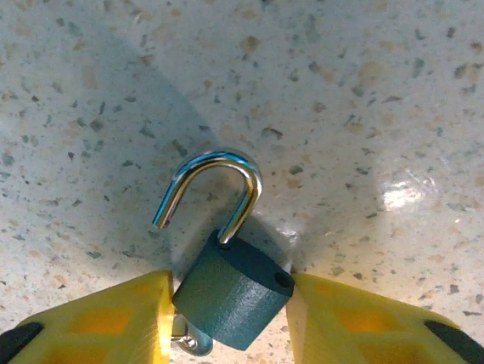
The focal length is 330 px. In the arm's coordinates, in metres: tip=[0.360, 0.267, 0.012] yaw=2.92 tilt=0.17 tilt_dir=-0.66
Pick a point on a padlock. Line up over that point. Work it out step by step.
Padlock: pixel (234, 289)
Spot straight below the gripper: (230, 286)
Offset right in the image ~ 0.003 m
Offset up in the image ~ 0.011 m
Image right, in the arm's axes = (cos(yaw), sin(yaw)) = (cos(2.92), sin(2.92)) = (-0.976, 0.220)
Image up, in the arm's axes = (-sin(yaw), cos(yaw)) = (-0.220, -0.976)
Move = offset right * image right + offset up * image up = 0.003 * (-0.976, 0.220) + 0.011 * (-0.220, -0.976) = (-0.005, -0.010) m
New position = tip + move = (0.360, 0.267) + (-0.005, -0.010) = (0.355, 0.257) m
Length of the move = sqrt((-0.005)**2 + (-0.010)**2) = 0.011 m
Already lined up (within 0.02 m)? 0.011 < 0.02, so yes
